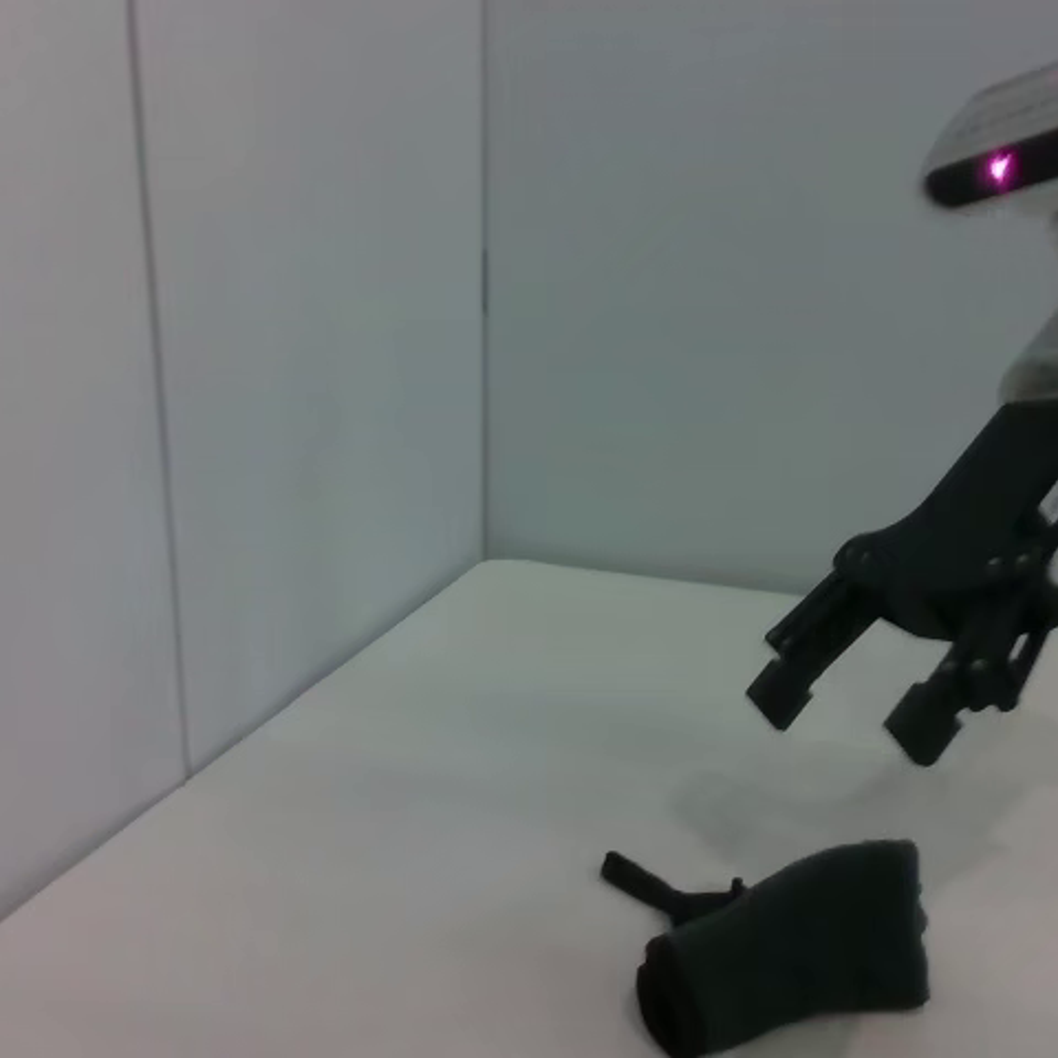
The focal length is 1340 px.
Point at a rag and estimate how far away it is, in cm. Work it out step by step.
Pixel: (794, 970)
Endpoints: (644, 956), (921, 942)
Apparent size = sqrt((921 - 644)^2 + (956 - 942)^2) = 277 px
Actual size ≈ 10.6 cm
Depth = focal length * actual size / apparent size = 1340 * 10.6 / 277 = 51.3 cm
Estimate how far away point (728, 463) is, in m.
0.94
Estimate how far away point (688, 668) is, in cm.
81.4
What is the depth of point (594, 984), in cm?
51.5
